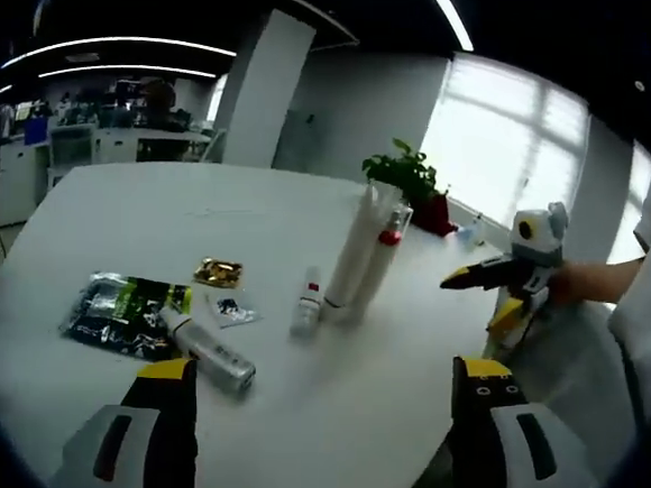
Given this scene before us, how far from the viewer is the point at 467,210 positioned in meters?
2.112

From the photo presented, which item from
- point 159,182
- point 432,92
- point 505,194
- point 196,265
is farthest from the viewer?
point 432,92

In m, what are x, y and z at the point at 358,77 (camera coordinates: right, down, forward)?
(0.457, -2.288, 2.671)

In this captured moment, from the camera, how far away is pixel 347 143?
2.933 meters

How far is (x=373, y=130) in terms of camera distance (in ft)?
8.806

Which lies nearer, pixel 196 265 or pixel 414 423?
pixel 414 423

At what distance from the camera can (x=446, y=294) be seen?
49.6 centimetres

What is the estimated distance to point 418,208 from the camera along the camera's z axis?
1.088 m

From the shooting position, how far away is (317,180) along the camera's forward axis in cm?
131.3

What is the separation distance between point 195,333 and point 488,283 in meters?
0.359

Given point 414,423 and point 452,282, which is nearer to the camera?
point 414,423

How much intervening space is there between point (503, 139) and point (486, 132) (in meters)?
0.199

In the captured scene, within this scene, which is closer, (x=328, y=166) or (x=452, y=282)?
(x=452, y=282)

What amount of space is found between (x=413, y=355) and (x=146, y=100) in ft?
13.930

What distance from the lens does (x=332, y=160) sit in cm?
311.6

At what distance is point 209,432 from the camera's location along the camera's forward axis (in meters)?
0.128

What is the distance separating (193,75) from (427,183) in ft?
18.533

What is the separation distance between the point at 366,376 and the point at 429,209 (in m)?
0.989

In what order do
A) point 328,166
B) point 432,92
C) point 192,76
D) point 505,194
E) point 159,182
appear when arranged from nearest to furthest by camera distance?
point 159,182 → point 505,194 → point 432,92 → point 328,166 → point 192,76

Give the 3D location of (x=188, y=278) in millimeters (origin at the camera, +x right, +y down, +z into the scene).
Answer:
(-189, 47, 286)

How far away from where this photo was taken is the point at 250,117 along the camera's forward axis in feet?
8.183

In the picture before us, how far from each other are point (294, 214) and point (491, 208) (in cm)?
222.0

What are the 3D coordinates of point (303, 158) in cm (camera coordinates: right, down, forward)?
(-32.7, -128.7, 342.1)
